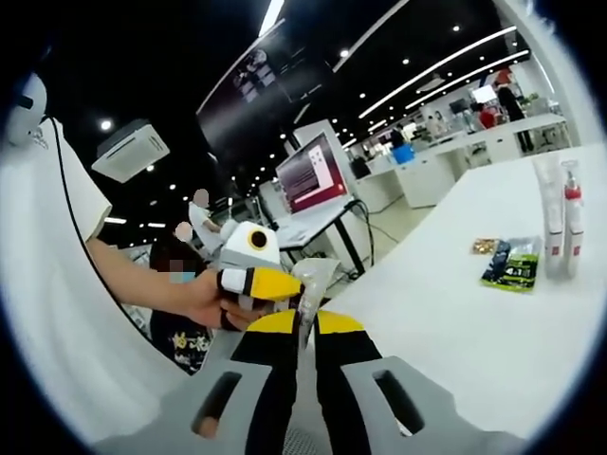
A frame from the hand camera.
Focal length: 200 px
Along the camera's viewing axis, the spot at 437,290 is 30 cm out.
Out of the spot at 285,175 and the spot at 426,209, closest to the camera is the spot at 285,175.
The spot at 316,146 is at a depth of 64 cm.
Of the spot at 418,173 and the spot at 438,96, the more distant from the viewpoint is the spot at 438,96.
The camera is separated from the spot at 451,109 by 360 cm.
